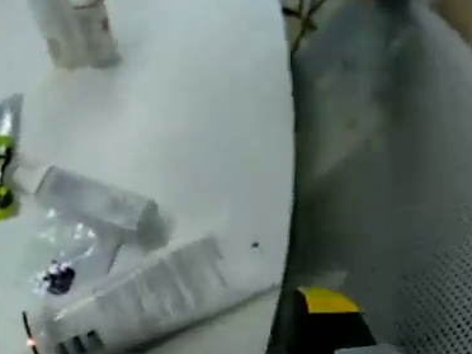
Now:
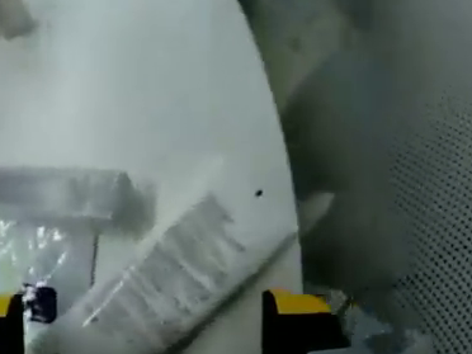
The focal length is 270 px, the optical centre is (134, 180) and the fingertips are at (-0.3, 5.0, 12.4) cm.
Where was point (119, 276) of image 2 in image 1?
[126, 274]
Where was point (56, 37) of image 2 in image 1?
[133, 74]
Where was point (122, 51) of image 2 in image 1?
[182, 104]
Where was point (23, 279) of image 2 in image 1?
[53, 257]
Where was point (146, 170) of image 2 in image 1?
[173, 203]
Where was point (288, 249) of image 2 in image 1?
[267, 295]
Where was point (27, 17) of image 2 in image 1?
[113, 52]
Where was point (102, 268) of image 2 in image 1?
[117, 265]
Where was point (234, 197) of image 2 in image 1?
[231, 243]
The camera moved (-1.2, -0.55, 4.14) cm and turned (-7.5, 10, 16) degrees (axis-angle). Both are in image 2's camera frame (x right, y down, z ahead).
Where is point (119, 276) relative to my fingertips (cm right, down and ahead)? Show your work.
Match in image 1: (126, 274)
Lens distortion: small
Corrected for the turn = (126, 274) rotated by (7.5, -10, -16) degrees = (101, 242)
Shift in y = 242 − 276 = -34 px
Pixels from centre = 242 − 180 = 62 px
Depth = (focal length × move down − pixels from centre × move ahead) ÷ shift = (270 × (-0.55) − 62 × 4.14) ÷ (-34) = (-148.5 − 256.68) ÷ (-34) = -405.18 ÷ (-34) = 11.9 cm
Right of the camera ≈ -0.7 cm
Down from the camera ≈ 4.4 cm
From the fingertips = (right, down, depth) − fingertips = (-0.7, 4.4, 11.9) − (-0.3, 5.0, 12.4) = (-0.4, -0.6, -0.5) cm
Between the fingers? yes
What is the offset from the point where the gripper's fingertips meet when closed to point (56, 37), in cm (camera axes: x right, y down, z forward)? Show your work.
Match in image 1: (133, 74)
Lens distortion: too large to triangulate
Depth by eye ≈ 20.7 cm
Right of the camera ≈ -6.9 cm
Down from the camera ≈ -12.6 cm
From the fingertips = (right, down, depth) − fingertips = (-6.9, -12.6, 20.7) − (-0.3, 5.0, 12.4) = (-6.6, -17.6, 8.3) cm
Between the fingers? no
